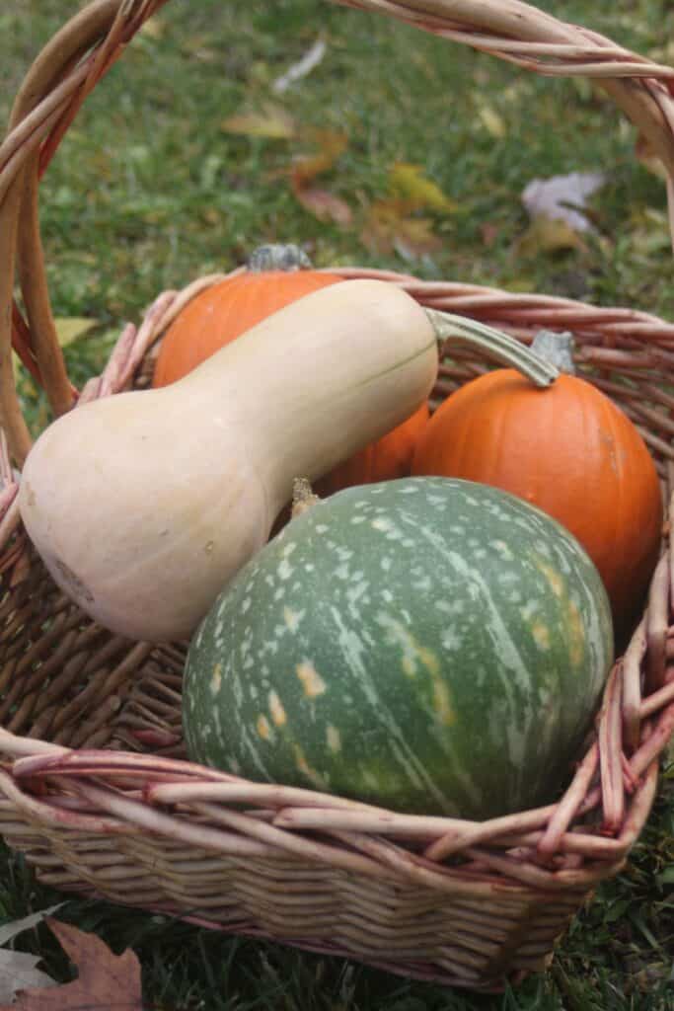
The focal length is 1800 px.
Query: the orange pumpkin at column 250, row 310 how wide
Measure in centimeters. A rough figure will do.
Result: Approx. 14cm.
Query: The green kabocha squash at column 405, row 654 width? Measure in centimeters. A rough figure will do.
Result: Approx. 17cm.
Query: Figure out whether the orange pumpkin at column 250, row 310 or the green kabocha squash at column 405, row 654 is nearer the camera.
Result: The green kabocha squash.
Query: What distance is the dead leaf in grass at column 315, row 169 from the camera at? Measure in centimeters. A rough figure will do.
Result: Approx. 139cm.
